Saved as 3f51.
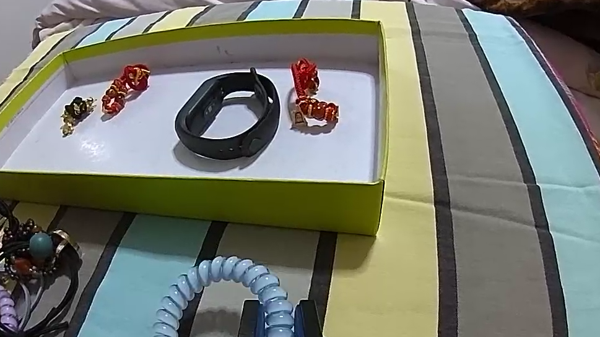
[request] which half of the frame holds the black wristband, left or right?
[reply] left
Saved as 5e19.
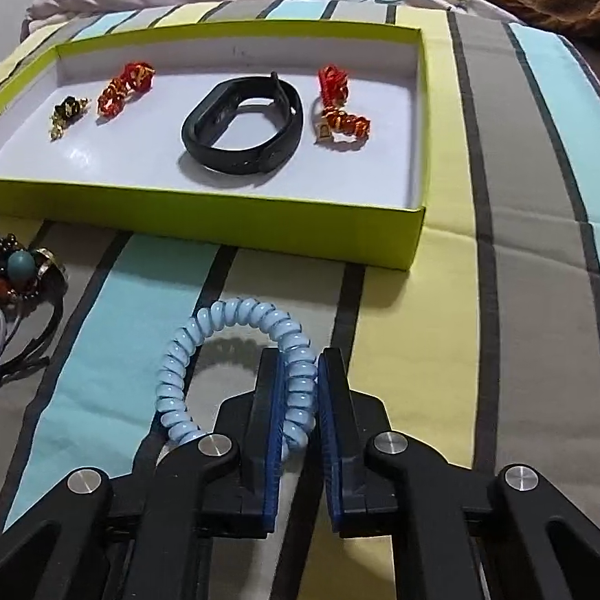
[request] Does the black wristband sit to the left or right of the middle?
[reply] left
